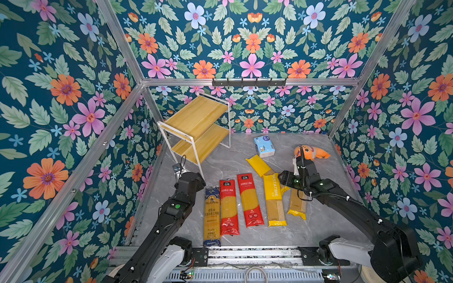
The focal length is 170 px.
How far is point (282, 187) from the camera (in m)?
0.94
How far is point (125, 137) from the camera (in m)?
0.86
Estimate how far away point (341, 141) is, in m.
1.15
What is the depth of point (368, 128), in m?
0.92
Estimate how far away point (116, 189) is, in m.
0.80
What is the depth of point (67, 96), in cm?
57.4
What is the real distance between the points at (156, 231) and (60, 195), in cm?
32.4
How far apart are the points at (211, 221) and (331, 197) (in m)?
0.55
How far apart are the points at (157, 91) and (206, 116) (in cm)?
39.8
